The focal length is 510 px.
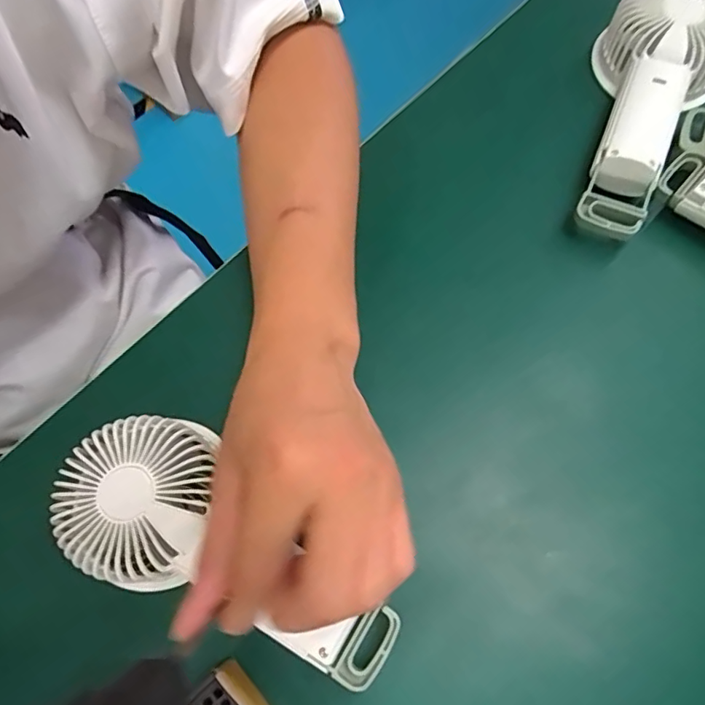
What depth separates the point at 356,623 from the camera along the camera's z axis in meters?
0.22

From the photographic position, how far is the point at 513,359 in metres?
0.55

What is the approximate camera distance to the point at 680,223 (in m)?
0.32

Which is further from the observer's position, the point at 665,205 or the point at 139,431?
the point at 665,205

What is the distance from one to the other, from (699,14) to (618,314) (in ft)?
0.65

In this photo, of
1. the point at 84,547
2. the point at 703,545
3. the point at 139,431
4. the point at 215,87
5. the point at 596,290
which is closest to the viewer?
the point at 84,547

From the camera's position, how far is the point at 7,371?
0.36m

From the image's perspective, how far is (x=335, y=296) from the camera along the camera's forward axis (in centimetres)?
26.9

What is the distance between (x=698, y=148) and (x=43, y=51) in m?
0.37

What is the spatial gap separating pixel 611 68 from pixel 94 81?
0.33m

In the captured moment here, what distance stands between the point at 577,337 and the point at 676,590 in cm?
29.2

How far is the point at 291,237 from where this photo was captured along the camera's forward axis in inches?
10.70

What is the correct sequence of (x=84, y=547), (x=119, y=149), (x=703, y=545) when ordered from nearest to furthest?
(x=84, y=547), (x=119, y=149), (x=703, y=545)

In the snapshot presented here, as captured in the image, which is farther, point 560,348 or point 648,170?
point 560,348

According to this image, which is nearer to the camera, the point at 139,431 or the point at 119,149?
the point at 139,431

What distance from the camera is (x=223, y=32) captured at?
0.28 metres

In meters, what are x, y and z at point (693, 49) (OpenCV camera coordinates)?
(0.220, -0.194, 0.333)

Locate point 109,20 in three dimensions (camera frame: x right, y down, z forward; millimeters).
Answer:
(-112, -152, 255)

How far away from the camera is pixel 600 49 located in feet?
1.22

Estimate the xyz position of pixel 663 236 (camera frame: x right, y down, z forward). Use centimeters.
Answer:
(20.5, -7.5, 33.2)

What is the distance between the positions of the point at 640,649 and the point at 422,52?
1.69m

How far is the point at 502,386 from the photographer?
0.57 metres

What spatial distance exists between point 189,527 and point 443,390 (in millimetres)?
435
